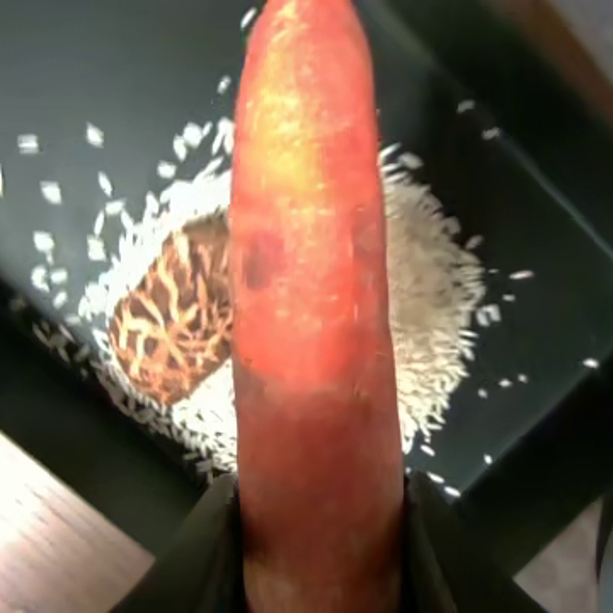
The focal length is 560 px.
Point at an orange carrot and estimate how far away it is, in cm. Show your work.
Pixel: (309, 290)
Opposite edges: (233, 311), (388, 303)
Size in the image = sqrt((388 - 233)^2 + (311 - 303)^2) = 155 px
True size: about 2.2 cm
Distance from the camera = focal length * true size / size in the image = 560 * 2.2 / 155 = 7.9 cm
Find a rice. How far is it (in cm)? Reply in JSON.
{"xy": [441, 324], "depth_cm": 20.1}
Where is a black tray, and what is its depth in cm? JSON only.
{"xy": [0, 85], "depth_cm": 18.4}
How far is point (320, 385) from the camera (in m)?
0.074
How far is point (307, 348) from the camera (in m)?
0.074
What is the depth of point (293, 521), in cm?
7.5
